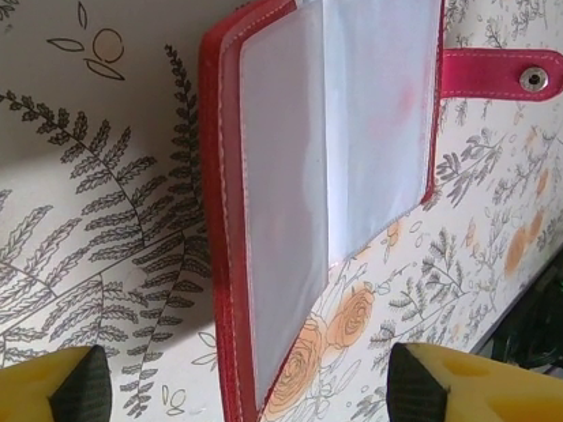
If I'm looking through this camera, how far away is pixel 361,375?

It's roughly 25.8cm from the lens.

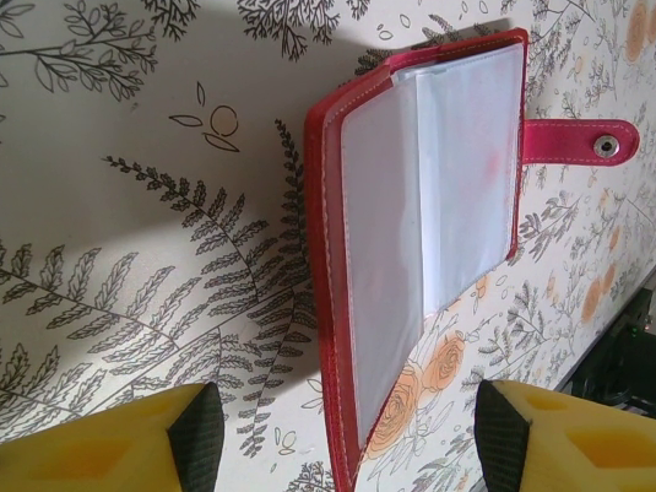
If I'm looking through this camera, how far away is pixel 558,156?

It's roughly 21.5cm from the lens.

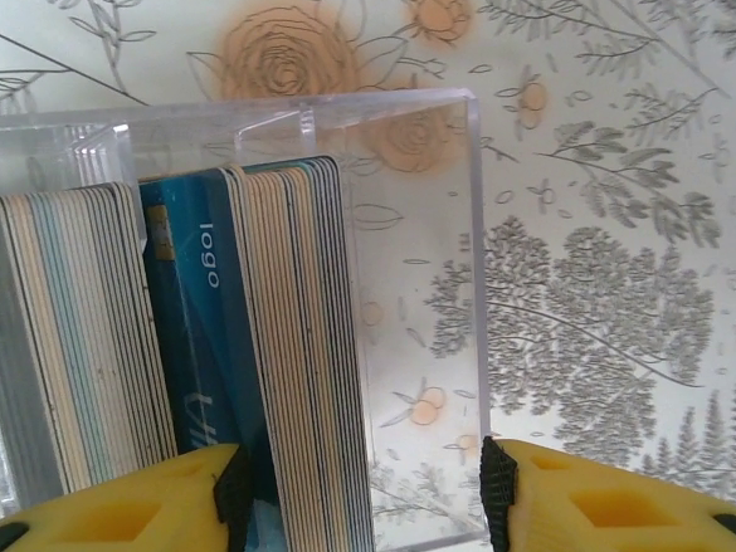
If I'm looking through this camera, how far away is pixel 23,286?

It's roughly 7.8cm from the lens.

